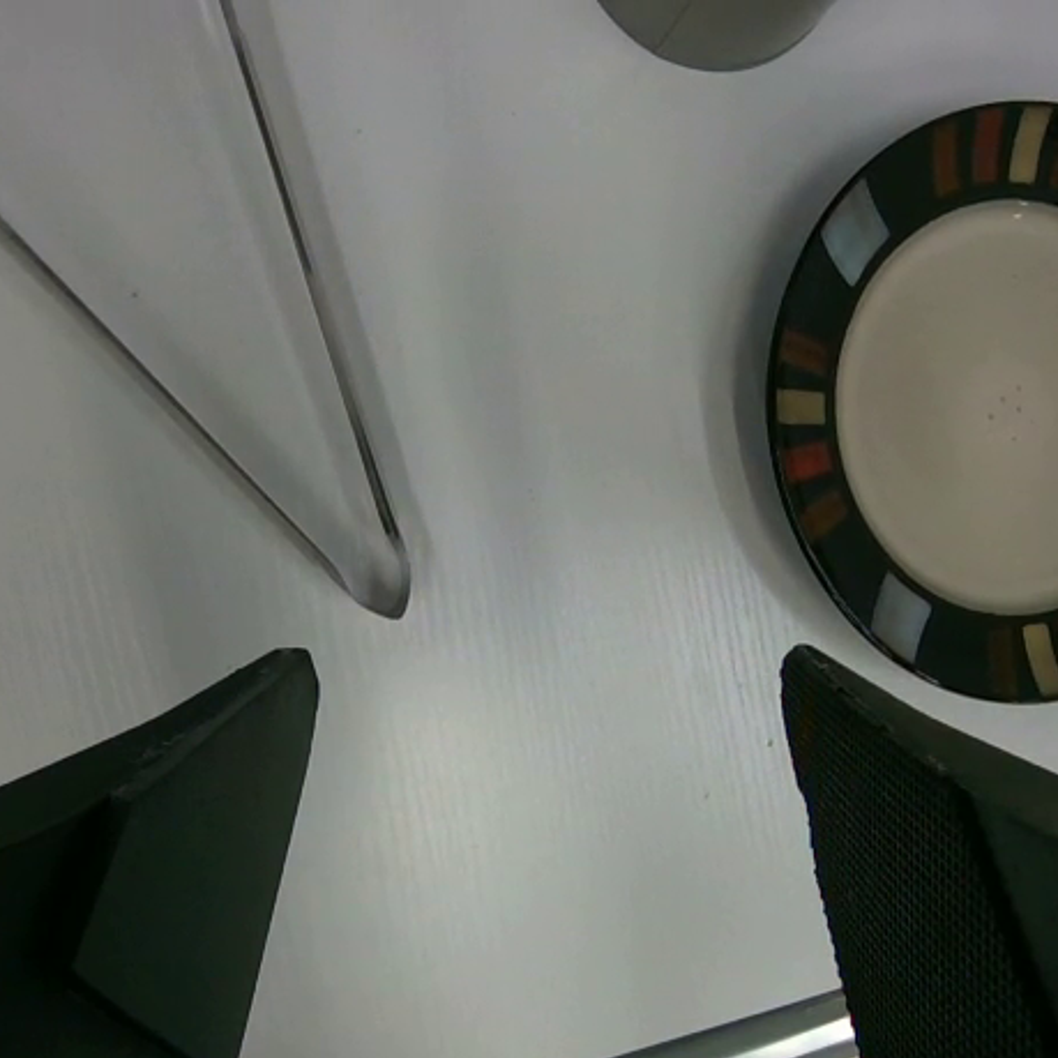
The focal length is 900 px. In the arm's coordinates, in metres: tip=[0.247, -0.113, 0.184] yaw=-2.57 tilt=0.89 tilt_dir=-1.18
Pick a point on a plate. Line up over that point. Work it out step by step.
Plate: at (1017, 351)
Spot straight below the gripper: (442, 610)
Error right in the image ≈ 0.223 m
Error up in the image ≈ 0.097 m
Image right, in the arm's axes = (cos(yaw), sin(yaw)) = (cos(-2.57), sin(-2.57)) = (-0.841, -0.541)
Image up, in the arm's axes = (-sin(yaw), cos(yaw)) = (0.541, -0.841)
Move = error right × image right + error up × image up = 0.223 × (-0.841, -0.541) + 0.097 × (0.541, -0.841) = (-0.135, -0.202) m
Target = tip + move = (0.247, -0.113) + (-0.135, -0.202) = (0.112, -0.315) m
Length of the move = √((-0.135)² + (-0.202)²) = 0.243 m
Already lined up (within 0.02 m)? 0.243 ≥ 0.02, so no
